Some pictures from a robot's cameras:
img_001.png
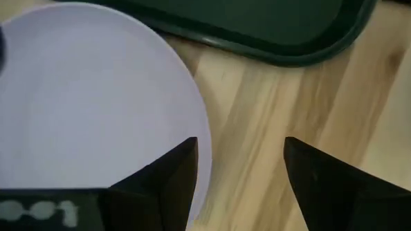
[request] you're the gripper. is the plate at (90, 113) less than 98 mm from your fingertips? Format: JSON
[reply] {"estimate": false}
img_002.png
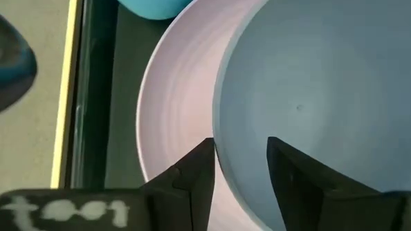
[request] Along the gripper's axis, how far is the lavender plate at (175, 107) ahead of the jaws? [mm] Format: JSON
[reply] {"estimate_mm": 63}
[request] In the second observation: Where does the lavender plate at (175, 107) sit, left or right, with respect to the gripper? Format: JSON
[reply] {"estimate": "left"}
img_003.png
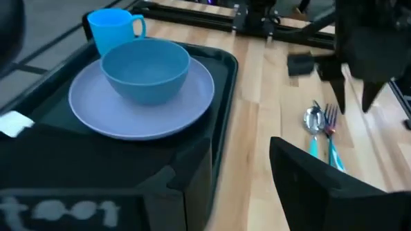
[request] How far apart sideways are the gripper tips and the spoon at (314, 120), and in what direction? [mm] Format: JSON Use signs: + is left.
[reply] {"left_mm": -155}
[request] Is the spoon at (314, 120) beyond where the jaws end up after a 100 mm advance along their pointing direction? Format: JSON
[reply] {"estimate": true}
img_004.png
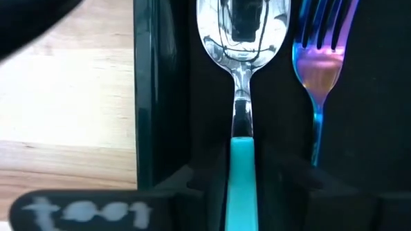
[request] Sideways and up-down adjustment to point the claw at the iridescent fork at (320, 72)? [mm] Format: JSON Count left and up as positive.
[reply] {"left_mm": -33, "up_mm": 37}
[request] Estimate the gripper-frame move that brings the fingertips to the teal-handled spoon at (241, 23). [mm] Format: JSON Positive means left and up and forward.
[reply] {"left_mm": 2, "up_mm": 57, "forward_mm": 2}
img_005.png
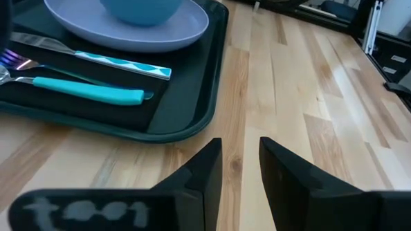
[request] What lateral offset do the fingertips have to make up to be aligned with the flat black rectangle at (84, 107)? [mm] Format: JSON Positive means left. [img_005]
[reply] {"left_mm": 146}
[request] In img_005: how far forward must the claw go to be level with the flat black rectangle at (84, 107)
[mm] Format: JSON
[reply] {"estimate_mm": 107}
